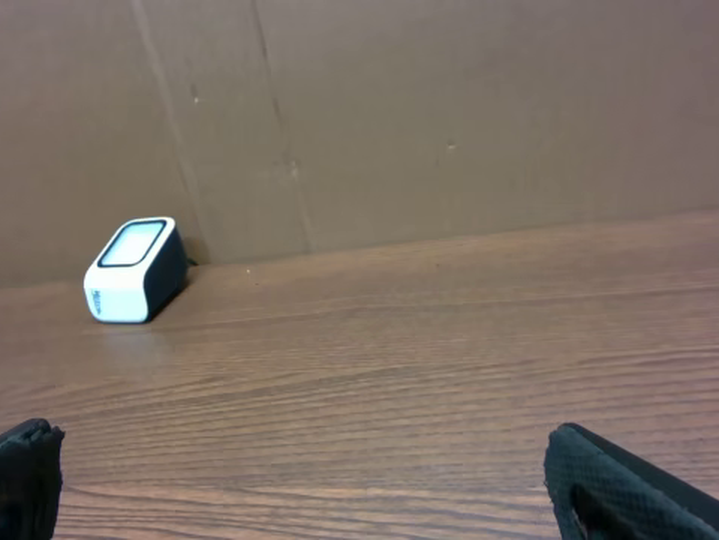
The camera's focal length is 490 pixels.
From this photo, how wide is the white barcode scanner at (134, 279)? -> 14.1 centimetres
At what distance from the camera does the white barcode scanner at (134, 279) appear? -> 55.2 centimetres
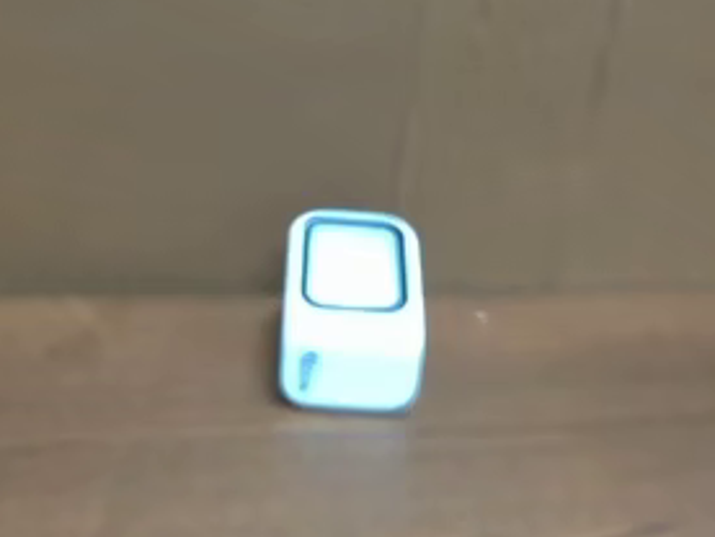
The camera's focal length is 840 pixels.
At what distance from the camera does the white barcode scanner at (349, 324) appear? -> 54.1 centimetres
